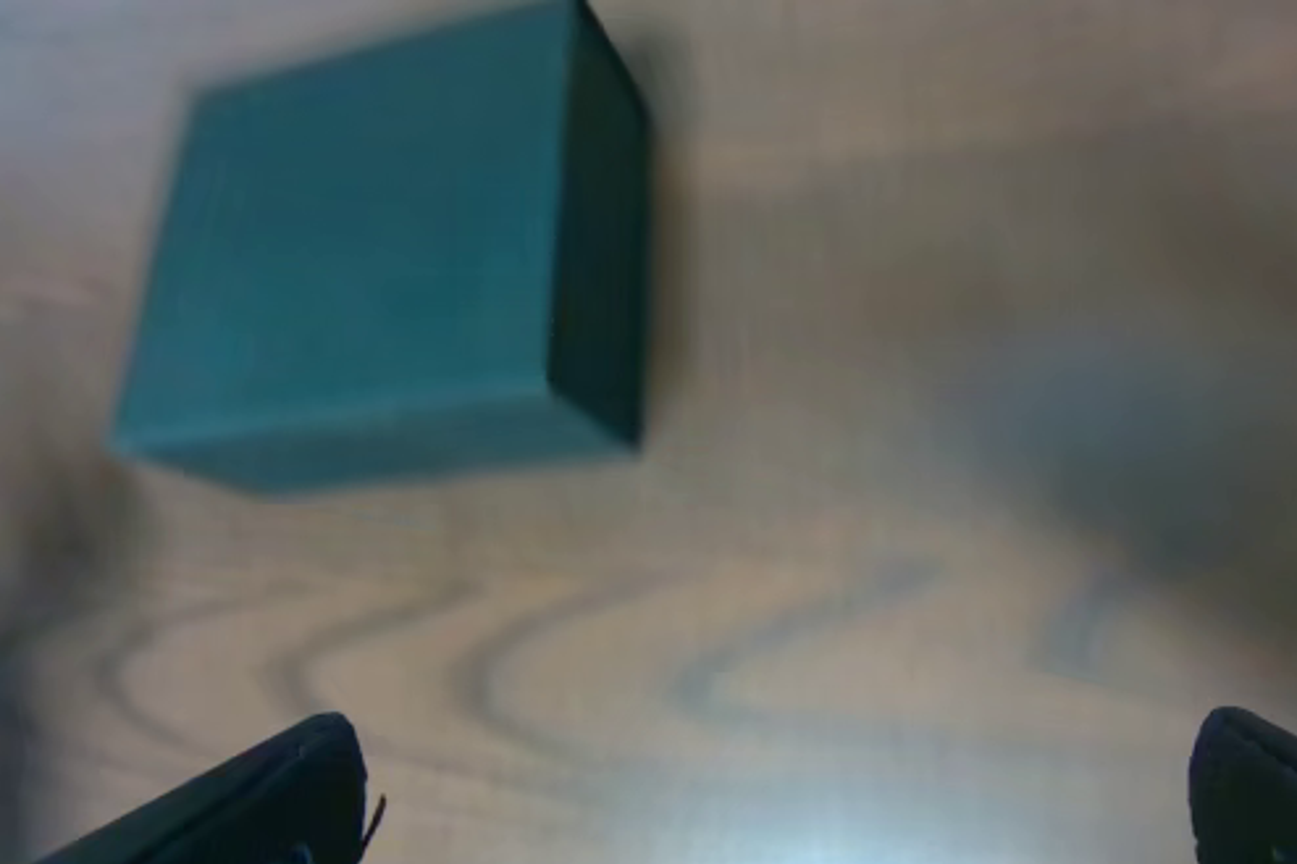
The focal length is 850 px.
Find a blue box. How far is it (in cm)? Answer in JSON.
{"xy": [395, 305], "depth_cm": 31.8}
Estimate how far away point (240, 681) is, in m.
0.39
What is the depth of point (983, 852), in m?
0.28
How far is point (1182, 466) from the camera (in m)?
0.30
